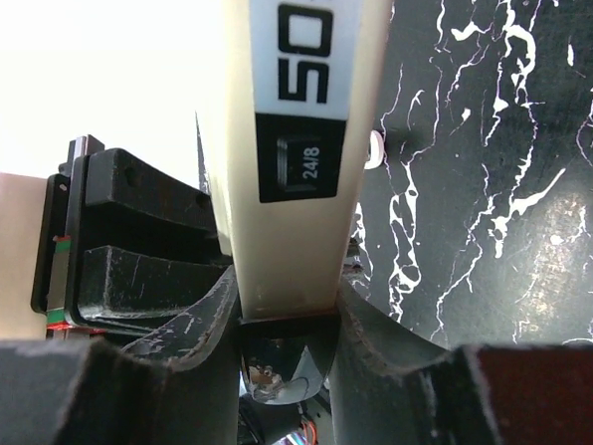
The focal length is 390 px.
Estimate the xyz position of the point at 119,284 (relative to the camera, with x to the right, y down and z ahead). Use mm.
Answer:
(-55, 19, 120)

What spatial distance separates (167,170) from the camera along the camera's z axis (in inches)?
23.48

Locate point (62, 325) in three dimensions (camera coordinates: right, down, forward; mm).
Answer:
(-73, 32, 119)

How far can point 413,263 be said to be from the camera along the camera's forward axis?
0.296 meters

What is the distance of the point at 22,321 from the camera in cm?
11.9

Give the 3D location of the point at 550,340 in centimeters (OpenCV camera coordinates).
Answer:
(14.9, 6.9, 22.6)

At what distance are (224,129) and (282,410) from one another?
1.417 feet

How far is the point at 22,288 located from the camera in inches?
4.74

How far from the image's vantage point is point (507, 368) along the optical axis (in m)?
0.034

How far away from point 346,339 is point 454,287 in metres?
0.199

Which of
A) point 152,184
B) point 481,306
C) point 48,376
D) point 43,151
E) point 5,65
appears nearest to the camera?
point 48,376

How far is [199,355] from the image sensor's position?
0.238ft

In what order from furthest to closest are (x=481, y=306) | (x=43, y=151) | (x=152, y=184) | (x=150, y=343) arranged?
(x=43, y=151), (x=481, y=306), (x=152, y=184), (x=150, y=343)

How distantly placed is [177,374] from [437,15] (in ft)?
0.872

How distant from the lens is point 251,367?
0.115 metres

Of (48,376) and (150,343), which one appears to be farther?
(150,343)

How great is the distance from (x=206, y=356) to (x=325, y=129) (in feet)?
0.161

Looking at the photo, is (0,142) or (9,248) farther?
(0,142)

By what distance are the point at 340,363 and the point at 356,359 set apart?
1.13 inches

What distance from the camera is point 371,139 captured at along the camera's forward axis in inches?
11.63

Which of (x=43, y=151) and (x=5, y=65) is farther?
(x=43, y=151)

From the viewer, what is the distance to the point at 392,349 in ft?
0.241

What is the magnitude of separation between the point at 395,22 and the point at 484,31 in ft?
0.218
